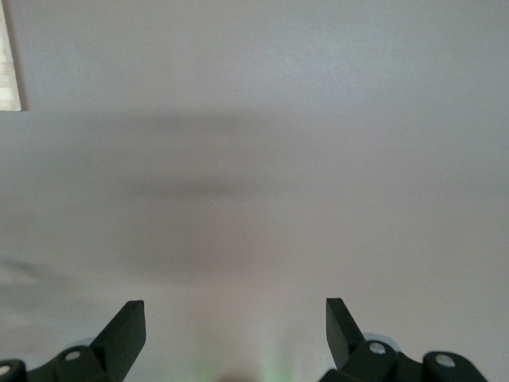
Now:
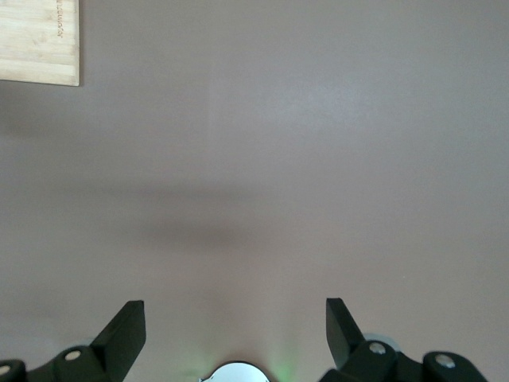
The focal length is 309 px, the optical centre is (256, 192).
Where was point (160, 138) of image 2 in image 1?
[125, 167]
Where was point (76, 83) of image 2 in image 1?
[18, 108]
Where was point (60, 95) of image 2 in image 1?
[1, 121]
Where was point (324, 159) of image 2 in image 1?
[315, 183]
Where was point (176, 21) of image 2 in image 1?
[128, 27]
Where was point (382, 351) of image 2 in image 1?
on the gripper
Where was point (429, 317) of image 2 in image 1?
[428, 338]
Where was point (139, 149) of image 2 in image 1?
[103, 179]
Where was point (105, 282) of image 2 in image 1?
[85, 316]
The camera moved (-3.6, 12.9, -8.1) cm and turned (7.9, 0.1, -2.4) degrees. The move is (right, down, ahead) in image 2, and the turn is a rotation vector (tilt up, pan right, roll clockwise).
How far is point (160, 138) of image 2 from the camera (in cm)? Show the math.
Match in image 1: (125, 167)
Lens distortion: small
Corrected for the turn = (125, 167) rotated by (-7.9, -0.1, 2.4) degrees = (125, 204)
Parallax in y = 204 - 138 = 66 px
Pixels from centre = 204 - 192 = 12 px
Depth = (focal length * move down - pixels from centre * move ahead) / parallax = (309 * 12.9 - 12 * (-8.1)) / 66 = (3986.1 - (-97.2)) / 66 = 4083.3 / 66 = 61.9 cm
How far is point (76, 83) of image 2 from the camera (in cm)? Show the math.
Match in image 1: (18, 108)
Lens distortion: small
Corrected for the turn = (18, 108) rotated by (-7.9, -0.1, 2.4) degrees = (27, 143)
Parallax in y = 143 - 83 = 60 px
Pixels from centre = 143 - 192 = -49 px
Depth = (focal length * move down - pixels from centre * move ahead) / parallax = (309 * 12.9 - (-49) * (-8.1)) / 60 = (3986.1 - 396.9) / 60 = 3589.2 / 60 = 59.8 cm
